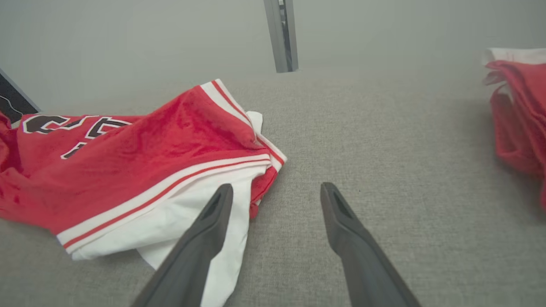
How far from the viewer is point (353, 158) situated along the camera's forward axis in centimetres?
18.6

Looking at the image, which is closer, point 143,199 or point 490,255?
point 490,255

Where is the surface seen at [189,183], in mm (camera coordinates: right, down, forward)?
(-61, 22, 159)

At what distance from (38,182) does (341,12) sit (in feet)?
2.101

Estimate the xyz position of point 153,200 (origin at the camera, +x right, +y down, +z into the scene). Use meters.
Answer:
(-0.088, 0.035, 0.158)

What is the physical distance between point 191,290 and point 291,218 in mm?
101

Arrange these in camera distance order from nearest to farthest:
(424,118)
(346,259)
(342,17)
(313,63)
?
(346,259), (424,118), (342,17), (313,63)

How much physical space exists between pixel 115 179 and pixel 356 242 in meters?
0.174

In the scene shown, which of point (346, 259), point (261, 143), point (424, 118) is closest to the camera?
point (346, 259)

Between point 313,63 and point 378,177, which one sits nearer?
point 378,177

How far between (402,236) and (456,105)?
17.4cm

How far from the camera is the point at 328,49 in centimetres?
61.1

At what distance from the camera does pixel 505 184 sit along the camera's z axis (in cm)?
14.5

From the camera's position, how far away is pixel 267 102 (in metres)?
0.288

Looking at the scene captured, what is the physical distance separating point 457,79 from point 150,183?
13.82 inches

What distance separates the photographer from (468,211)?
5.39 inches

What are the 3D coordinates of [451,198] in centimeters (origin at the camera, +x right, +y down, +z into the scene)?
(12.3, 3.1, 14.6)

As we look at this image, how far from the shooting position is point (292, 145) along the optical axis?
21.1 cm

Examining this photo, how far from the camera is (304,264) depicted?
13.1 cm

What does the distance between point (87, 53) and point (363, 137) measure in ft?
2.872

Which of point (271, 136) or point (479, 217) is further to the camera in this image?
point (271, 136)

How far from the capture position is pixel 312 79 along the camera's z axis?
12.87 inches

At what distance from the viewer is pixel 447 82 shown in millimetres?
260
